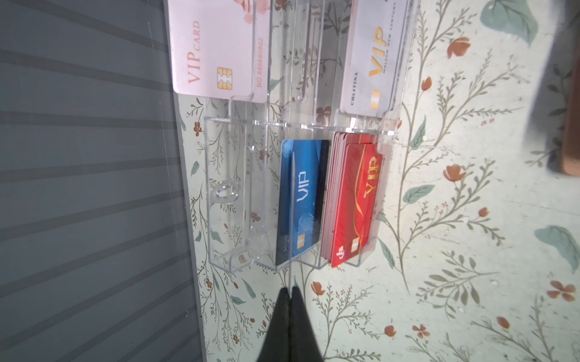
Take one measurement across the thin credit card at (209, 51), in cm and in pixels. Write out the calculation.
Physical size ≈ 5.7 cm
Edge pixels: (170, 51), (268, 51)
Size in pixels = 268 − 170 = 98 px
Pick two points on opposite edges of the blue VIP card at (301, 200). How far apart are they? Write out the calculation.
Physical size ≈ 8.4 cm
Edge pixels: (298, 254), (305, 140)
Size in pixels = √((305 − 298)² + (254 − 140)²) = 114 px
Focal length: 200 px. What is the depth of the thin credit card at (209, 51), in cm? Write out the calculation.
Distance = focal length × physical size / size in pixels = 200 × 5.7 / 98 = 11.6 cm
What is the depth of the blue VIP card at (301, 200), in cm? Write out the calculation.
Distance = focal length × physical size / size in pixels = 200 × 8.4 / 114 = 14.7 cm
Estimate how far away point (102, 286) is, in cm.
29.0
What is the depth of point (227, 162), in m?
0.271
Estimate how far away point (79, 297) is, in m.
0.271
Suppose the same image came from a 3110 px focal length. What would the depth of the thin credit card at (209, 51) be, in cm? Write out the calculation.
Distance = focal length × physical size / size in pixels = 3110 × 5.7 / 98 = 180.9 cm
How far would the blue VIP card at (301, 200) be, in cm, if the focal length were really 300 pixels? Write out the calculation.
Distance = focal length × physical size / size in pixels = 300 × 8.4 / 114 = 22.1 cm
